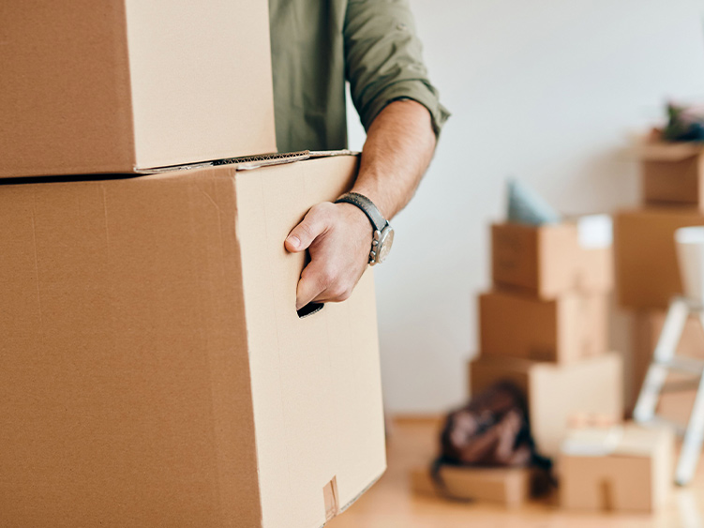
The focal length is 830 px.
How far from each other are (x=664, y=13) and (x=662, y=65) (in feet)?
0.66

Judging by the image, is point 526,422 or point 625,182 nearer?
point 526,422

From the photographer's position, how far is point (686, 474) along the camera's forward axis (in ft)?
8.68

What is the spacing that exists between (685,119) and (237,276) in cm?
259

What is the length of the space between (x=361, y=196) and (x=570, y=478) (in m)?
2.00

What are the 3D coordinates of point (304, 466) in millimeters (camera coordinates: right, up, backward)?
(-41, -176, -721)

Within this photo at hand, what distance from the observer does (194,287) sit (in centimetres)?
63

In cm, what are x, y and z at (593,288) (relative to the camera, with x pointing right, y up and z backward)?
(86, -9, -290)

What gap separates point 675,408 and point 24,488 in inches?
111

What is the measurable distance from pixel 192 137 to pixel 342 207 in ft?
0.50

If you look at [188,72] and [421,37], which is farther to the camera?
[421,37]

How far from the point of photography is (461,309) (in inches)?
138

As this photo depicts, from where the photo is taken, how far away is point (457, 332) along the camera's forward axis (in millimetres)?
3520

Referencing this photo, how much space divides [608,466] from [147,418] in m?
2.12

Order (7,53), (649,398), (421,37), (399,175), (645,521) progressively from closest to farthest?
(7,53), (399,175), (645,521), (649,398), (421,37)

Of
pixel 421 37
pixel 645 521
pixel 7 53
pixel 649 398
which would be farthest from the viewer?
pixel 421 37

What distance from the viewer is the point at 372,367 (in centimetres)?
88

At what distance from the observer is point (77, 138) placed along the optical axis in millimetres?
661

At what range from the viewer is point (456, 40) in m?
3.39

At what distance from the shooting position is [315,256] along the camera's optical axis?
727mm

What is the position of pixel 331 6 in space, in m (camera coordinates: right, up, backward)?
(-0.03, 0.33, -1.05)

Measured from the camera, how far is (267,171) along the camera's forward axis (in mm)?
664

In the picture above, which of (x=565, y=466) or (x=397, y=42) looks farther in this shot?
(x=565, y=466)
